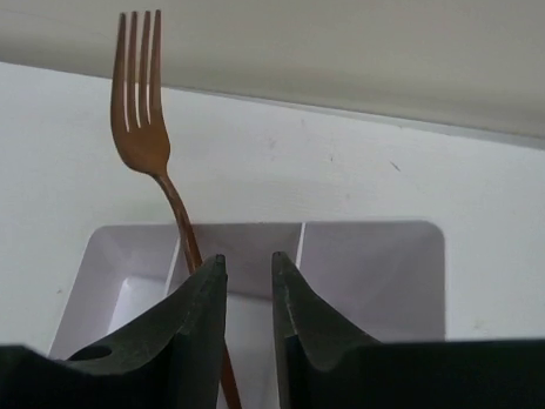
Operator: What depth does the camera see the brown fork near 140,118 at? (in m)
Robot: Close to 0.174 metres.
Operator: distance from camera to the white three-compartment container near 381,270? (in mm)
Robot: Around 194 millimetres.
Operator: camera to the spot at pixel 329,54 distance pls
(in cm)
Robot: I'd estimate 32.1 centimetres.
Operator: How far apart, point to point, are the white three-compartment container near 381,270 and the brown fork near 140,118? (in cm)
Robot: Somewhere around 11.4 centimetres.
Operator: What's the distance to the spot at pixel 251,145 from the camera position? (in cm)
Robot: Estimated at 32.9 centimetres.
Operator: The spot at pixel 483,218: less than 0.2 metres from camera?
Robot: No
